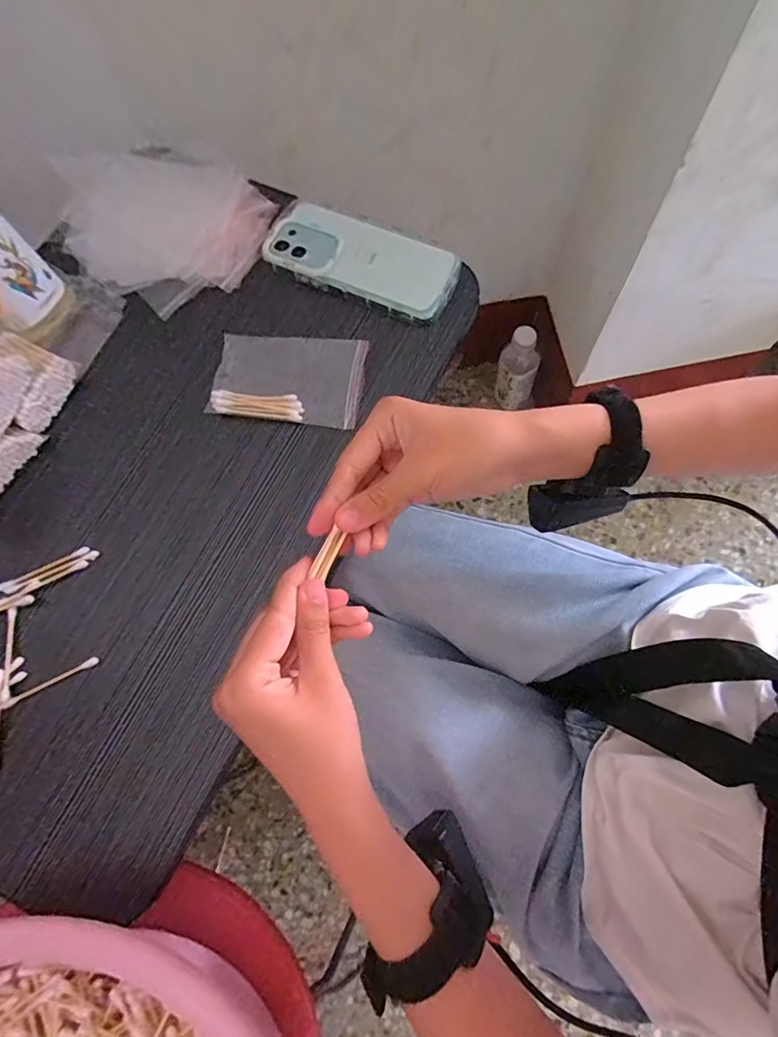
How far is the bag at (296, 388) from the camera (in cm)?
39.1
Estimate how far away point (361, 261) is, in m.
0.41
